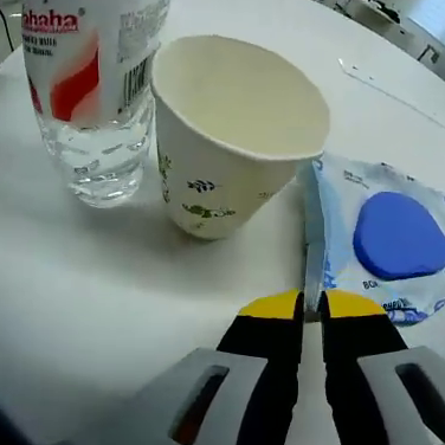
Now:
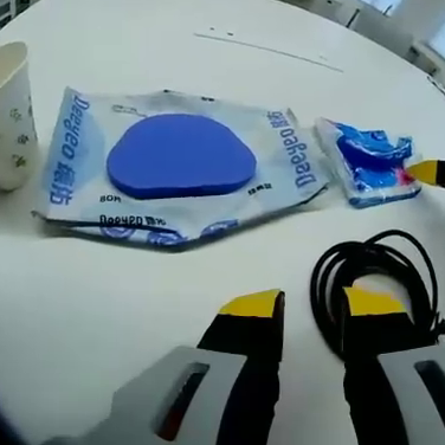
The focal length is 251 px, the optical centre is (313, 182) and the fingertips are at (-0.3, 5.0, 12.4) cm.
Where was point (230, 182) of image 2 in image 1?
[440, 266]
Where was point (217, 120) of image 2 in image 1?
[420, 202]
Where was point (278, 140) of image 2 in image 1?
out of view
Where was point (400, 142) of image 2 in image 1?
out of view
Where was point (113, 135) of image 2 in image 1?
[352, 209]
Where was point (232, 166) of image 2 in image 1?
[438, 251]
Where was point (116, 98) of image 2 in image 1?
[343, 162]
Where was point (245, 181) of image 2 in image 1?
out of view
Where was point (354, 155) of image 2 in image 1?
out of view
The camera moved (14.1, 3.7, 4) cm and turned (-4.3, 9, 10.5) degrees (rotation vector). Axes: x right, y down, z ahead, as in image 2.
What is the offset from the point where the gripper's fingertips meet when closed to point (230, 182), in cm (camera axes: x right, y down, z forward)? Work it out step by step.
Match in image 1: (440, 266)
Lens distortion: too large to triangulate
Depth ≈ 16.2 cm
Right of the camera ≈ -5.6 cm
Down from the camera ≈ 0.1 cm
Offset = (right, down, depth) - fingertips = (-5.6, 0.1, 16.2) - (-0.3, 5.0, 12.4) = (-5.3, -4.9, 3.8) cm
Is that point where the fingertips would close? no
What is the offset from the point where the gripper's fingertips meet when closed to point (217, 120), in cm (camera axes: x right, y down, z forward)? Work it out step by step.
Match in image 1: (420, 202)
Lens distortion: too large to triangulate
Depth ≈ 19.2 cm
Right of the camera ≈ -7.9 cm
Down from the camera ≈ -5.1 cm
Offset = (right, down, depth) - fingertips = (-7.9, -5.1, 19.2) - (-0.3, 5.0, 12.4) = (-7.6, -10.1, 6.8) cm
Is that point where the fingertips would close? no
